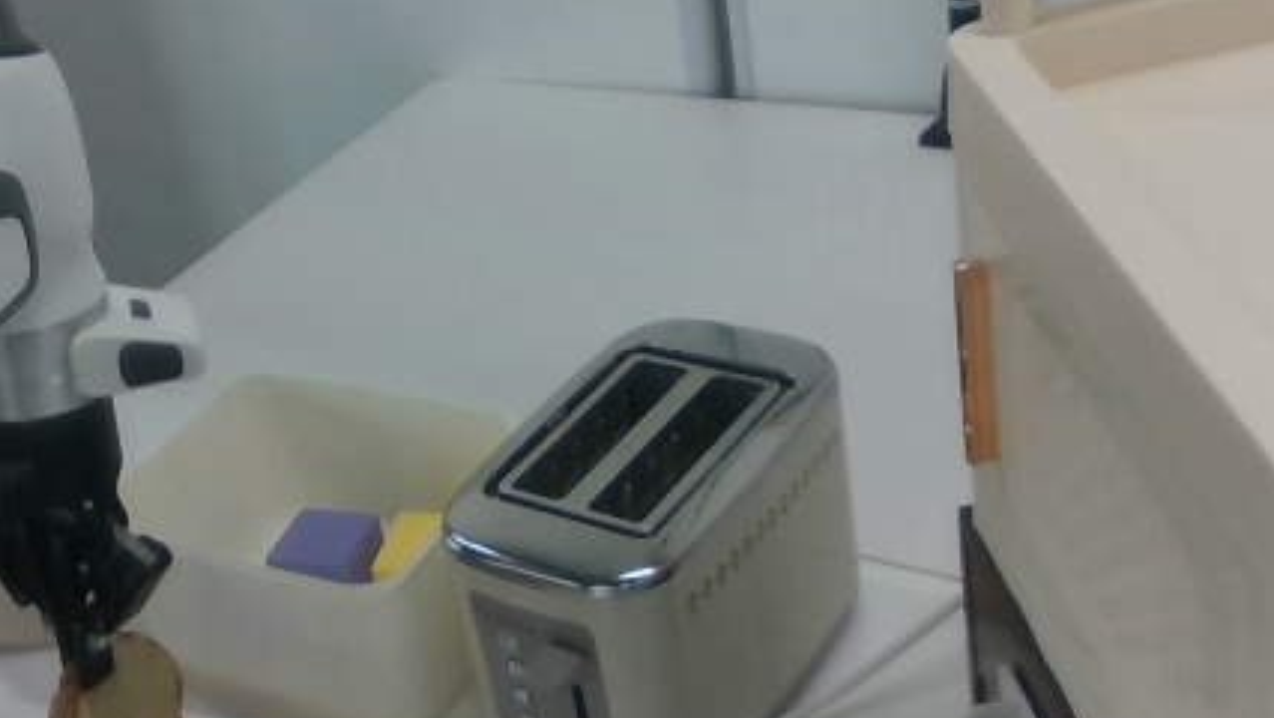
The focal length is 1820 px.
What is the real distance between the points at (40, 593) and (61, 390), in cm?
14.9
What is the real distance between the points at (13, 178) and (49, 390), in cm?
11.2
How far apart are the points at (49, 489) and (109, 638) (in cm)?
11.7
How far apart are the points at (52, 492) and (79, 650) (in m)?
0.117
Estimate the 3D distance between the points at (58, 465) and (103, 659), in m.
0.136
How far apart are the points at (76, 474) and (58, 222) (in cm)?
13.5
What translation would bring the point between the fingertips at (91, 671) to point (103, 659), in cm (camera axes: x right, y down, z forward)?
1.0, -0.9, -2.1
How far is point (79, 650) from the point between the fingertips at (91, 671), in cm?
2.7
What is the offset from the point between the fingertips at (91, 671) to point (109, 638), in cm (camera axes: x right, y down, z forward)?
1.3, -2.1, -2.0
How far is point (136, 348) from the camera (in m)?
0.896
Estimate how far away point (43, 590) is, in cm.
98.3
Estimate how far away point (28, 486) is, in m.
0.914
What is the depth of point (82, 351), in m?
0.884
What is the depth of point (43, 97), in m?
0.837
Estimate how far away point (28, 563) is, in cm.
97.1
